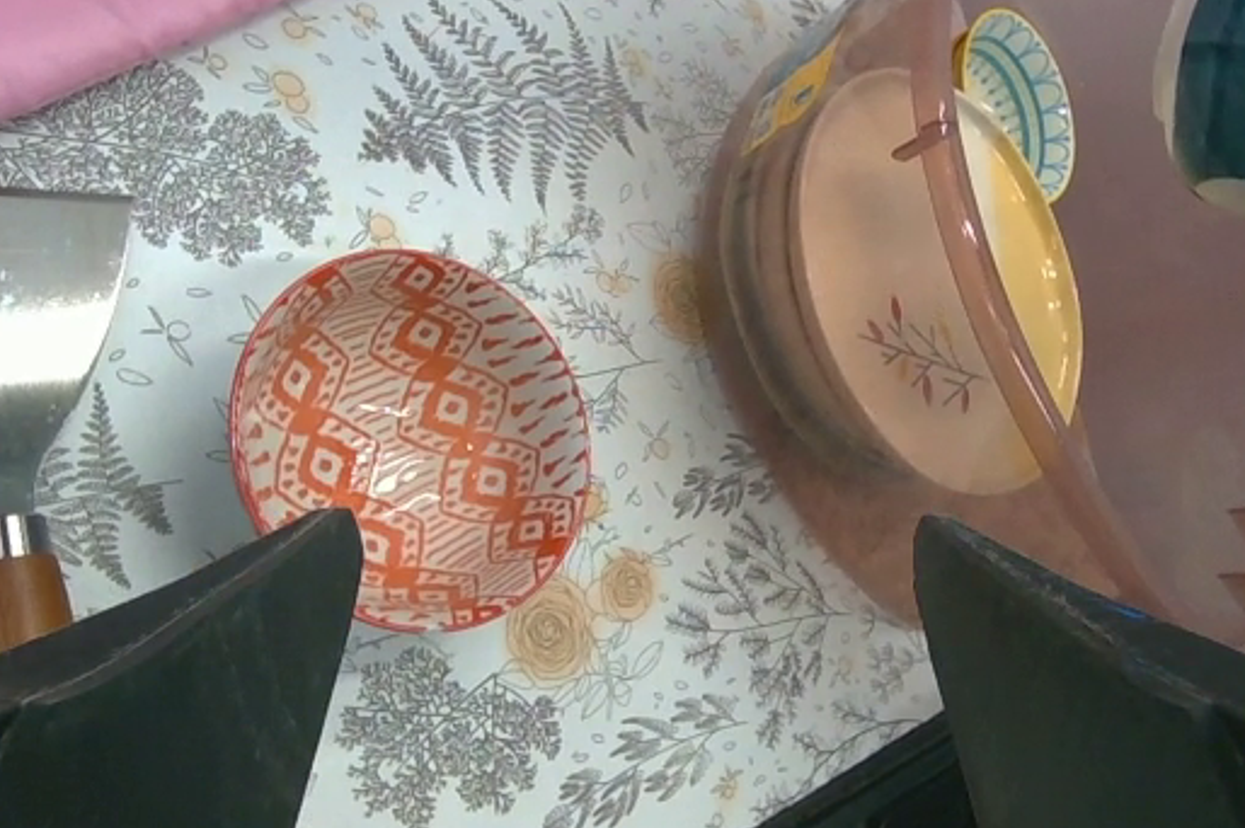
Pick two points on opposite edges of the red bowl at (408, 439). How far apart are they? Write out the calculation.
True size ~ 11.7 cm
Opposite edges: (267, 311), (561, 563)
Size in pixels = sqrt((561 - 267)**2 + (563 - 311)**2) = 387 px
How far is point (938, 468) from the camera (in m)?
0.41
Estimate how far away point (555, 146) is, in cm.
41.9
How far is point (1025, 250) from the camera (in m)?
0.50
